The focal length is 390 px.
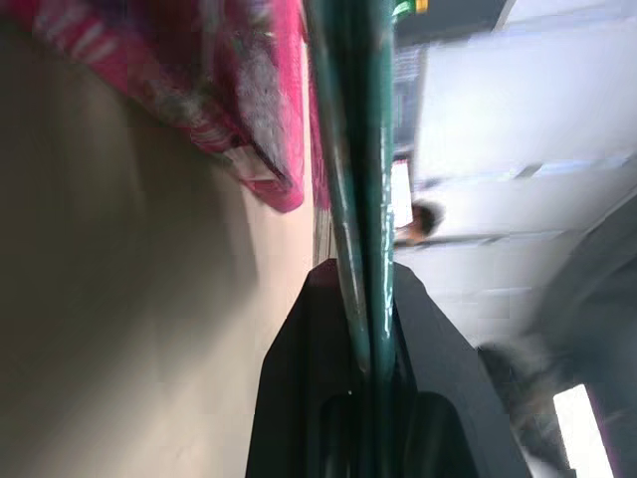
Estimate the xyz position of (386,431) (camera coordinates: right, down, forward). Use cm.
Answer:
(1.1, 3.1, 6.3)

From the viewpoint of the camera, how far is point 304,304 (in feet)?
0.241

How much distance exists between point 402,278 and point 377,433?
0.030 metres

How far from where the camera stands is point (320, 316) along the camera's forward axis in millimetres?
69

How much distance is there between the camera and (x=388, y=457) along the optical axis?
62mm

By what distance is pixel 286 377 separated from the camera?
61mm

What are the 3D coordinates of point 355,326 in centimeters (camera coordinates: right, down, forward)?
(0.6, 1.4, 6.4)

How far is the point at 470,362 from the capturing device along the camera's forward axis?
2.45 inches

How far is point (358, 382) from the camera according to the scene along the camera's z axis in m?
0.063

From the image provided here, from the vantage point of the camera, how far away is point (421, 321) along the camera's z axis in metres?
0.069

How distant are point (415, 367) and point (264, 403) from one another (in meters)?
0.024

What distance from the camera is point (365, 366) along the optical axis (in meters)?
0.064

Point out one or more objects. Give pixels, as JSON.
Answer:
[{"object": "green cover", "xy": [359, 179]}]
